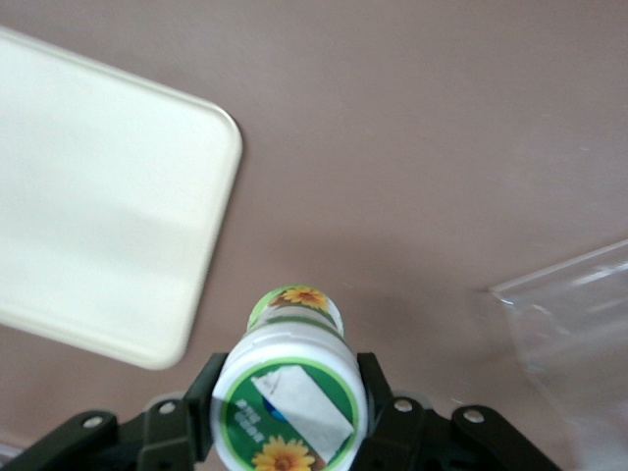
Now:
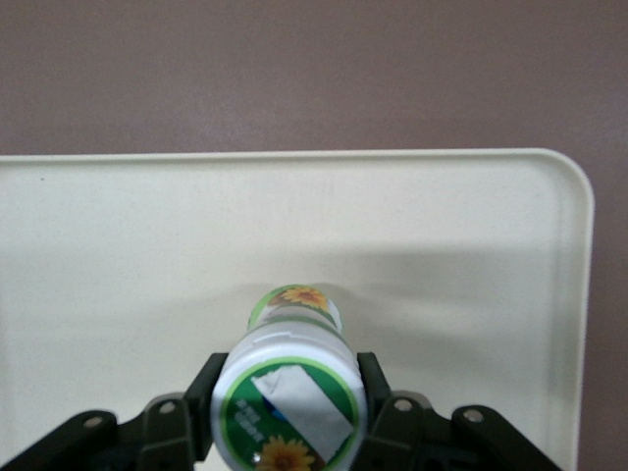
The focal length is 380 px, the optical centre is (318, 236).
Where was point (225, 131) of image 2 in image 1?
[27, 21]
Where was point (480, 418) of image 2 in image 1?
on the gripper
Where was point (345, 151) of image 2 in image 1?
[100, 65]
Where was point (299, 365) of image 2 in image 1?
moved
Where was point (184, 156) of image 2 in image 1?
out of view
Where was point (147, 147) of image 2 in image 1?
out of view
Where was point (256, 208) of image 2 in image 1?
[37, 83]
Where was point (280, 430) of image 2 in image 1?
moved
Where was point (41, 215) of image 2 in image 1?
out of view
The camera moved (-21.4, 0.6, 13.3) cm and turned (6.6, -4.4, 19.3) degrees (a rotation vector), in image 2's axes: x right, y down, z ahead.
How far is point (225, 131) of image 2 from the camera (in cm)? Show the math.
Match in image 1: (27, 21)
Lens distortion: small
Without the rotation = (27, 21) rotated by (-6.6, 4.4, -19.3) degrees = (39, 176)
Disparity in x = 39 - 225 = -186 px
Pixels from centre = 39 - 318 = -279 px
Depth = (focal length * move right - pixels from centre * move ahead) / disparity = (380 * (-21.4) - (-279) * 13.3) / (-186) = (-8132 - (-3710.7)) / (-186) = -4421.3 / (-186) = 23.8 cm
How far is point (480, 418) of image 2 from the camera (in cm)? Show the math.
Match in image 1: it moves with the camera, so can't triangulate
Depth by eye: about 9.7 cm
